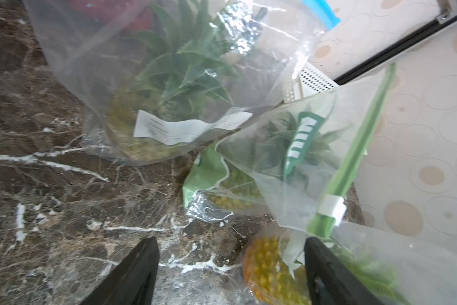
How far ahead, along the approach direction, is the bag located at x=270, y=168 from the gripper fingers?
That'd be 8.7 cm.
